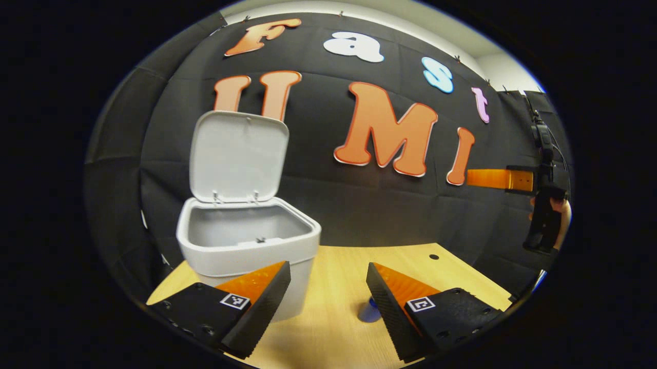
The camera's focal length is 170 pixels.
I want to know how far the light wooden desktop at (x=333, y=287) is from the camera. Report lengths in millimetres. Estimated at 400 millimetres.
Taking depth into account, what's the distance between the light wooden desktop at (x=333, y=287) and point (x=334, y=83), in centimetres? 71.1 centimetres or so.
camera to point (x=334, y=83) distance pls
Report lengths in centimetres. The depth is 43.0 centimetres.
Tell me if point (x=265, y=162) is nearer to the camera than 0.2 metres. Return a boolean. False
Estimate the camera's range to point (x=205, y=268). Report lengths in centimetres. 13.1 centimetres.
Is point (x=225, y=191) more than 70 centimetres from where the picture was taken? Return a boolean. False
